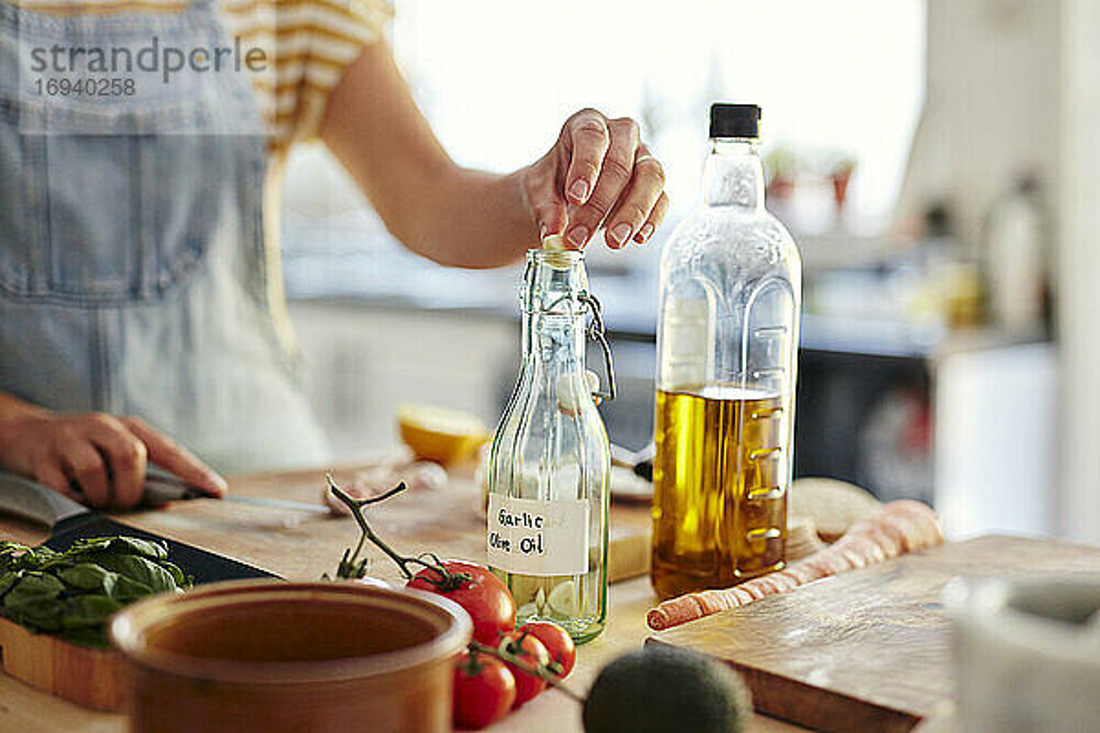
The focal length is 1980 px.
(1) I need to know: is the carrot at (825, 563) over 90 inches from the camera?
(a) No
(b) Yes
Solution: (a) No
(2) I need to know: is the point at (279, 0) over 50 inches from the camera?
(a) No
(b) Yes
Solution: (b) Yes
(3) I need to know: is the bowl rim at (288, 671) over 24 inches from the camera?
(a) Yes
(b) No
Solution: (a) Yes
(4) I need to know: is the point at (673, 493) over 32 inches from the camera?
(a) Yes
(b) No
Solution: (a) Yes
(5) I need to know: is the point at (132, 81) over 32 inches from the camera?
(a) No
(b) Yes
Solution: (b) Yes
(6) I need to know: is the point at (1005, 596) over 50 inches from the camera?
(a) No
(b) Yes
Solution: (a) No
